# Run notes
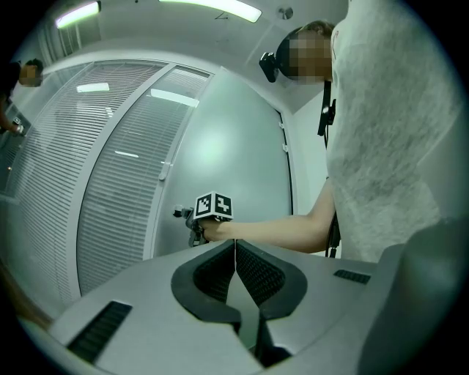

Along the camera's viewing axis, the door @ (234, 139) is 73 centimetres out.
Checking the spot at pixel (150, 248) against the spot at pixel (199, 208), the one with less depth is the spot at pixel (199, 208).
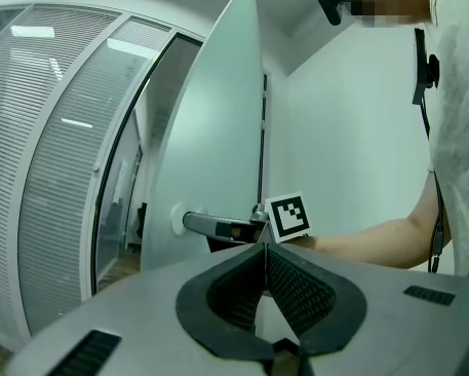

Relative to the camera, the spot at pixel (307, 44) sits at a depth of 126 centimetres.
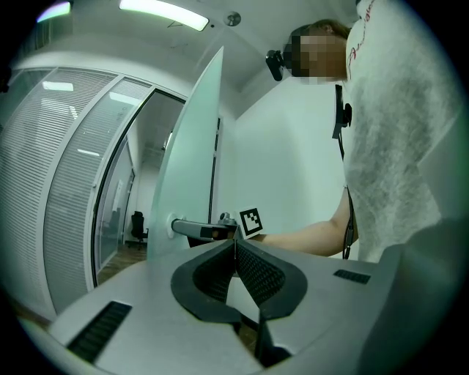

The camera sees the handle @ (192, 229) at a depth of 20 centimetres.
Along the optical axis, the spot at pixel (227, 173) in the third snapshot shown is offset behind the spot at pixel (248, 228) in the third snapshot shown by 85 centimetres.
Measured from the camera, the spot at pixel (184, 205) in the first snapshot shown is 51 centimetres away.
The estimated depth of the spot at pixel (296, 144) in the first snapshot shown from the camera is 104 centimetres.
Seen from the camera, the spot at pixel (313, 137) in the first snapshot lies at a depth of 97 centimetres.
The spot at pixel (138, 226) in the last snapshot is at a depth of 248 centimetres.
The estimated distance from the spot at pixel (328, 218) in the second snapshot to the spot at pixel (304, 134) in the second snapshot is 61 centimetres.
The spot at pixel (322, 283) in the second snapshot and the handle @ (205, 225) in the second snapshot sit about 19 centimetres from each other.
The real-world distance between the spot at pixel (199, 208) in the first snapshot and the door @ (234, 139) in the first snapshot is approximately 60 centimetres.
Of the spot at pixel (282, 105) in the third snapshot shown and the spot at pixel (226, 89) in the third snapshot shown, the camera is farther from the spot at pixel (226, 89) in the third snapshot shown.
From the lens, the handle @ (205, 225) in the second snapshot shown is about 23 centimetres away.
